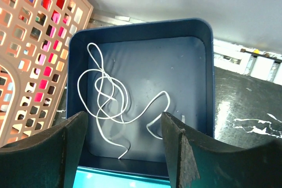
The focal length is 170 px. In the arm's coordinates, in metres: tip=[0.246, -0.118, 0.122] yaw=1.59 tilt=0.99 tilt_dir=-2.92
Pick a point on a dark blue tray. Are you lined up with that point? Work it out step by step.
Dark blue tray: pixel (179, 58)
Going straight down, the gripper lands at: (146, 113)
Error right in the image ~ 0.050 m
Error up in the image ~ 0.079 m
Image right, in the arm's axes = (cos(yaw), sin(yaw)) = (cos(1.59), sin(1.59)) = (-0.019, 1.000)
Image up, in the arm's axes = (-sin(yaw), cos(yaw)) = (-1.000, -0.019)
Move = error right * image right + error up * image up = 0.050 * (-0.019, 1.000) + 0.079 * (-1.000, -0.019) = (-0.080, 0.048) m
New position = tip + move = (0.246, -0.118) + (-0.080, 0.048) = (0.166, -0.070) m
Distance to move = sqrt((-0.080)**2 + 0.048**2) = 0.093 m
Lined up (within 0.02 m)? 0.093 >= 0.02, so no
